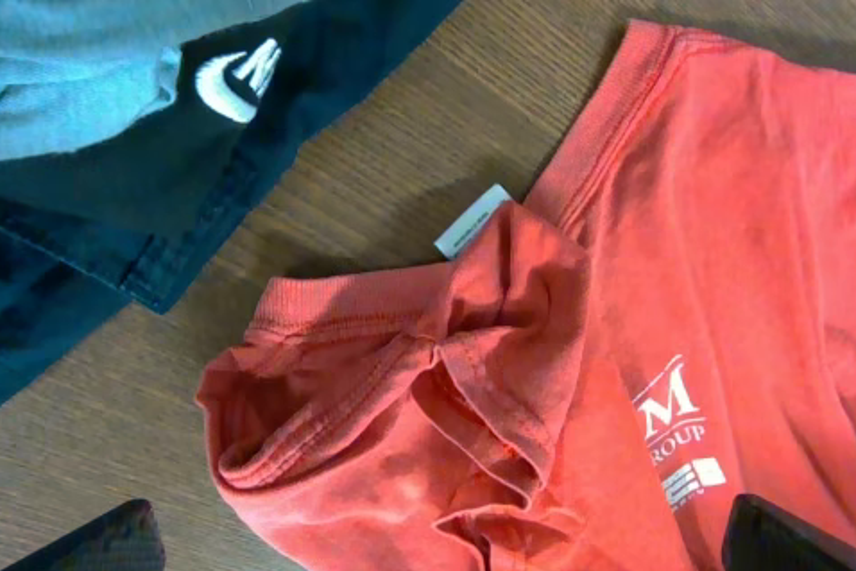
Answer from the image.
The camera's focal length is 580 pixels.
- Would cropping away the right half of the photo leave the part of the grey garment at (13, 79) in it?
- yes
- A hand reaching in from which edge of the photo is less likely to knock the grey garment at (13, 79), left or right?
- right
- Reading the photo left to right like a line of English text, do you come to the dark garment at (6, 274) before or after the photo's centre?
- before
